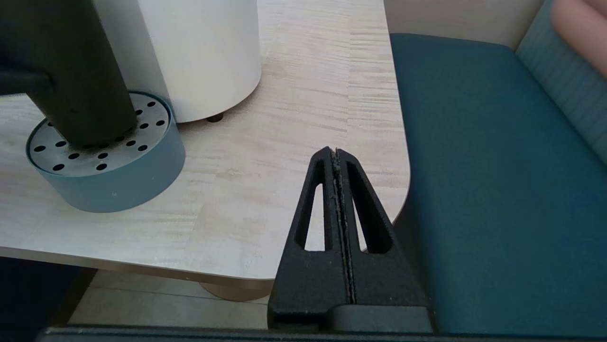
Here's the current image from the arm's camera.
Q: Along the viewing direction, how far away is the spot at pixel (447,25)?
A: 111.6 cm
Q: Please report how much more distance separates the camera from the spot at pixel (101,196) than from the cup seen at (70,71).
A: 4.3 cm
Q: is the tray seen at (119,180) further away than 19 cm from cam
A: Yes
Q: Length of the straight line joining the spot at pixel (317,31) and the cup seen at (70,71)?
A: 40.3 cm
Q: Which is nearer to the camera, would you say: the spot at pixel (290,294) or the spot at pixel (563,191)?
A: The spot at pixel (290,294)
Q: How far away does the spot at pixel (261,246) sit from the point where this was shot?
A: 25.2 cm
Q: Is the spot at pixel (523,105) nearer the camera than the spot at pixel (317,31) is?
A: No
